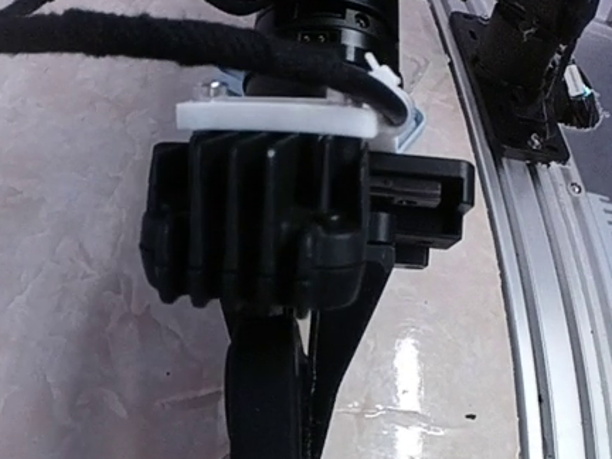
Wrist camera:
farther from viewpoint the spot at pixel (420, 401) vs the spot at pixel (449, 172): The spot at pixel (420, 401).
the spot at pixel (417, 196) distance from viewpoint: 145 mm.
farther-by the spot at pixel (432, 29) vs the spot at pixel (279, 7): 289 mm.
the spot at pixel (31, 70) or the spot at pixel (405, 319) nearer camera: The spot at pixel (405, 319).
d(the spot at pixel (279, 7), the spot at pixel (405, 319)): 173 mm.
